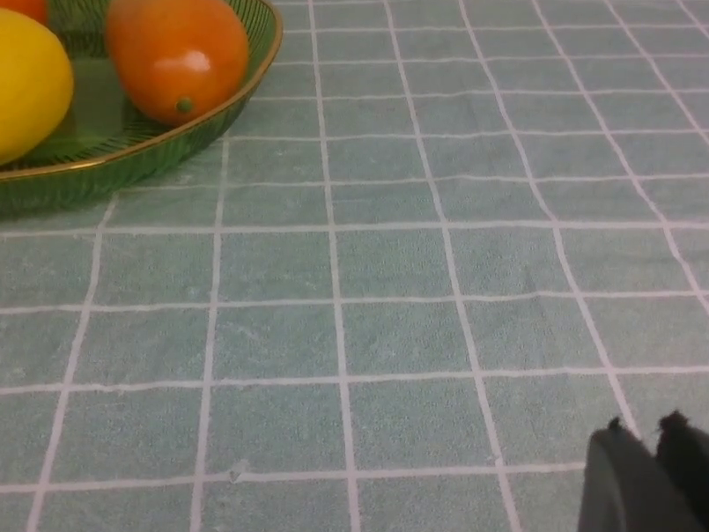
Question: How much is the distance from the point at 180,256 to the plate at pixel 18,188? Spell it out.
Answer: seven centimetres

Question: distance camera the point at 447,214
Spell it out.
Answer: thirty-five centimetres

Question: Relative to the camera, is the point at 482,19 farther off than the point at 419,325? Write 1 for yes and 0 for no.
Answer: 1

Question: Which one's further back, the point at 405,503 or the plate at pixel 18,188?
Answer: the plate at pixel 18,188

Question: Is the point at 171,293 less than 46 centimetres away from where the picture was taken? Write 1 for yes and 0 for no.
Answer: 1

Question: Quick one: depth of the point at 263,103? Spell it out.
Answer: forty-one centimetres

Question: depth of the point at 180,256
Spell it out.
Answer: thirty-two centimetres

